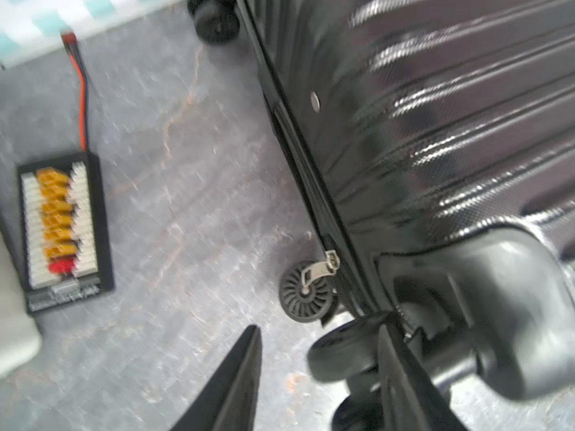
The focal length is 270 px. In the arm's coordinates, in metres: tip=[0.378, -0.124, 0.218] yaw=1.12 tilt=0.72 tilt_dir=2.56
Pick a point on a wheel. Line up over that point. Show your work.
Wheel: pixel (335, 352)
Going straight down, the gripper lands at: (298, 294)
Error right in the picture ≈ 0.010 m
Error up in the picture ≈ -0.010 m
Picture right, in the arm's axes = (cos(yaw), sin(yaw)) = (cos(1.12), sin(1.12)) = (0.436, 0.900)
Picture up, in the arm's axes = (-sin(yaw), cos(yaw)) = (-0.900, 0.436)
Move = error right · picture right + error up · picture up = 0.010 · (0.436, 0.900) + (-0.010) · (-0.900, 0.436) = (0.013, 0.005) m
Goal = tip + move = (0.378, -0.124) + (0.013, 0.005) = (0.391, -0.119) m
Distance to move = √(0.013² + 0.005²) = 0.014 m
Lined up before moving (within 0.02 m)? 0.014 < 0.02, so yes
